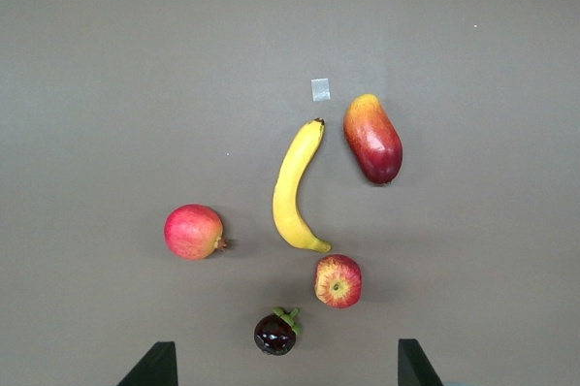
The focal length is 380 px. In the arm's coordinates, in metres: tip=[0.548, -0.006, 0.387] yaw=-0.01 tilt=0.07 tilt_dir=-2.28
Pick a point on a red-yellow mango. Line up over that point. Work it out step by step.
Red-yellow mango: pixel (374, 138)
Going straight down, the gripper lands at: (318, 211)
Error right in the image ≈ 0.076 m
Error up in the image ≈ 0.102 m
Image right, in the arm's axes = (cos(yaw), sin(yaw)) = (cos(-0.01), sin(-0.01)) = (1.000, -0.010)
Image up, in the arm's axes = (-sin(yaw), cos(yaw)) = (0.010, 1.000)
Move = error right × image right + error up × image up = 0.076 × (1.000, -0.010) + 0.102 × (0.010, 1.000) = (0.077, 0.101) m
New position = tip + move = (0.548, -0.006) + (0.077, 0.101) = (0.625, 0.095) m
Distance to move = √(0.077² + 0.101²) = 0.127 m
Lined up before moving (within 0.02 m)? 0.127 ≥ 0.02, so no
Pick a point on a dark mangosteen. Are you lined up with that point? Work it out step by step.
Dark mangosteen: pixel (277, 333)
Going straight down, the gripper lands at: (318, 211)
Error right in the image ≈ -0.059 m
Error up in the image ≈ -0.167 m
Image right, in the arm's axes = (cos(yaw), sin(yaw)) = (cos(-0.01), sin(-0.01)) = (1.000, -0.010)
Image up, in the arm's axes = (-sin(yaw), cos(yaw)) = (0.010, 1.000)
Move = error right × image right + error up × image up = -0.059 × (1.000, -0.010) + (-0.167) × (0.010, 1.000) = (-0.061, -0.166) m
New position = tip + move = (0.548, -0.006) + (-0.061, -0.166) = (0.487, -0.172) m
Distance to move = √((-0.061)² + (-0.166)²) = 0.177 m
Lined up (within 0.02 m)? 0.177 ≥ 0.02, so no
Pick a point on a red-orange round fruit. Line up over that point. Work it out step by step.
Red-orange round fruit: pixel (193, 232)
Going straight down, the gripper lands at: (318, 211)
Error right in the image ≈ -0.163 m
Error up in the image ≈ -0.015 m
Image right, in the arm's axes = (cos(yaw), sin(yaw)) = (cos(-0.01), sin(-0.01)) = (1.000, -0.010)
Image up, in the arm's axes = (-sin(yaw), cos(yaw)) = (0.010, 1.000)
Move = error right × image right + error up × image up = -0.163 × (1.000, -0.010) + (-0.015) × (0.010, 1.000) = (-0.163, -0.013) m
New position = tip + move = (0.548, -0.006) + (-0.163, -0.013) = (0.385, -0.019) m
Distance to move = √((-0.163)² + (-0.013)²) = 0.164 m
Lined up before moving (within 0.02 m)? 0.164 ≥ 0.02, so no
